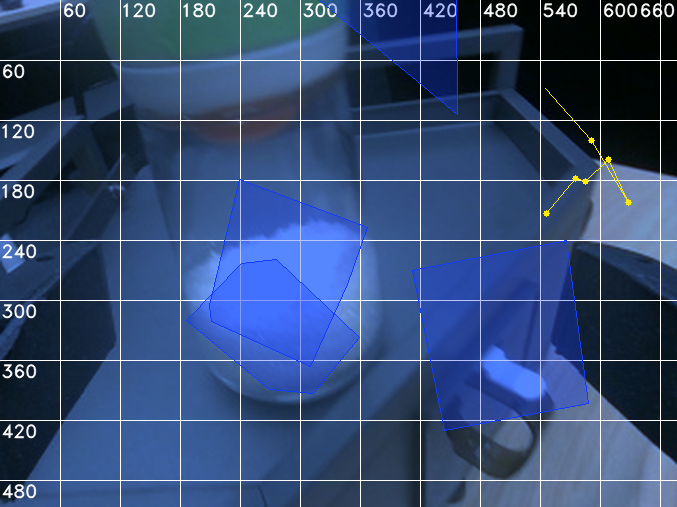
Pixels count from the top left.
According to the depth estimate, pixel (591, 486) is 0.22 meters from the camera.
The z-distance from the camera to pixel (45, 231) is 1.63 meters.
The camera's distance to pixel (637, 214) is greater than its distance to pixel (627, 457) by 0.12 meters.
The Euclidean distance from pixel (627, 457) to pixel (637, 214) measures 0.19 meters.
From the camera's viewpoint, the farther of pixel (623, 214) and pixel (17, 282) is pixel (623, 214).
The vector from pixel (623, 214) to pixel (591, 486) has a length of 0.21 meters.
